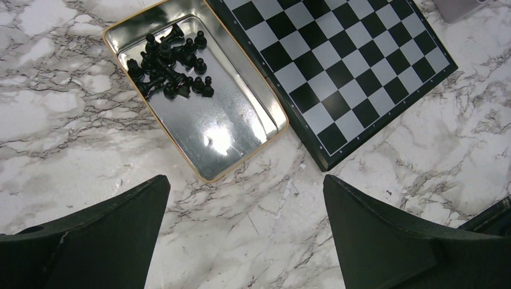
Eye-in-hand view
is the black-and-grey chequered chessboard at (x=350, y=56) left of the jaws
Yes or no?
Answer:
no
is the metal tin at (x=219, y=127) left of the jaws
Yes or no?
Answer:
yes
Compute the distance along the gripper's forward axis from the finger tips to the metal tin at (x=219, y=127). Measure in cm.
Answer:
14 centimetres
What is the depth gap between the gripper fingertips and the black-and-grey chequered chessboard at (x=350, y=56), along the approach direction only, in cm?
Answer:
24 centimetres
